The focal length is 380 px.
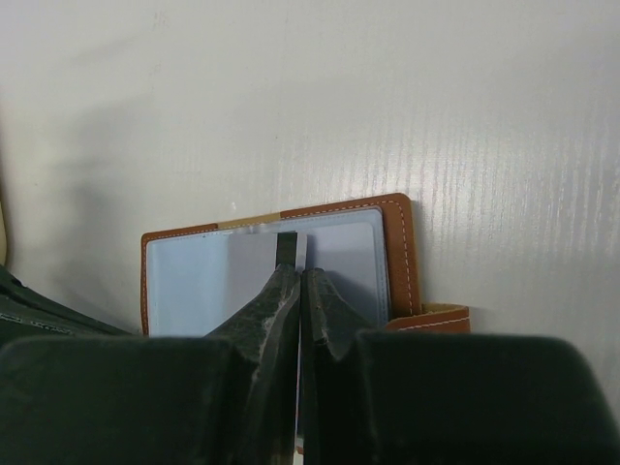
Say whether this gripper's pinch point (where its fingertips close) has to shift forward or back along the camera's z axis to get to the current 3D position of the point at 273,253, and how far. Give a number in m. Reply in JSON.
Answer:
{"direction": "forward", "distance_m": 0.020}

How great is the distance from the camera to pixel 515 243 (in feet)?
0.434

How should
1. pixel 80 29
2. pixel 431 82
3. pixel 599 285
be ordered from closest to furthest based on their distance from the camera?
pixel 599 285, pixel 431 82, pixel 80 29

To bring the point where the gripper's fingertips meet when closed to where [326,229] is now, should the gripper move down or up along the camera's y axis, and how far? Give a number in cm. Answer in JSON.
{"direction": "up", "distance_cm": 1.9}

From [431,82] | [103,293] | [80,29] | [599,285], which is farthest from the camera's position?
[80,29]

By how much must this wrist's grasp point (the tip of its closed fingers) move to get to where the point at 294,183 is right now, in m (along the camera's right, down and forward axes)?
(-0.004, -0.040, 0.028)

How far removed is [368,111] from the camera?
163 millimetres

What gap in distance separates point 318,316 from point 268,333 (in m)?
0.016

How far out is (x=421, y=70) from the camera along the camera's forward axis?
0.153 meters

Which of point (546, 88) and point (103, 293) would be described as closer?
point (546, 88)

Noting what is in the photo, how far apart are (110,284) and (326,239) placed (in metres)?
0.155

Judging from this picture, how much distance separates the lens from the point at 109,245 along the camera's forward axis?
0.239 m

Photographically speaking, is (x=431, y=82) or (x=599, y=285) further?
(x=431, y=82)

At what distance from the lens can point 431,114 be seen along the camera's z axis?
0.491 ft

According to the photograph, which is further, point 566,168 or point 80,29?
point 80,29

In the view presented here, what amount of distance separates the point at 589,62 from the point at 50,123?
328mm

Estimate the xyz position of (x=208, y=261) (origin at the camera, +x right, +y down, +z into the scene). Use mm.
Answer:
(-50, 16, 191)

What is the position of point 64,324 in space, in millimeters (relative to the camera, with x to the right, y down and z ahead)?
(-126, 49, 194)

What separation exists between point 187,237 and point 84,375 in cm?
17.4

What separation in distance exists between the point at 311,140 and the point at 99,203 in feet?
0.518

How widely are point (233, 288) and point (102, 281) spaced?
0.367 feet

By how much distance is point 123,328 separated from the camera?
227 mm

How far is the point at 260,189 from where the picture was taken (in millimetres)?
187

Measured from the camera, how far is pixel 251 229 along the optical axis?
7.10 inches

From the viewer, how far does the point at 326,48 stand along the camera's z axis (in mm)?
175

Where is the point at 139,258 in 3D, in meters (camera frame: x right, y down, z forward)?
(-0.099, 0.017, 0.224)

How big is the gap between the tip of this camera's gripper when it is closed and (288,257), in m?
0.016
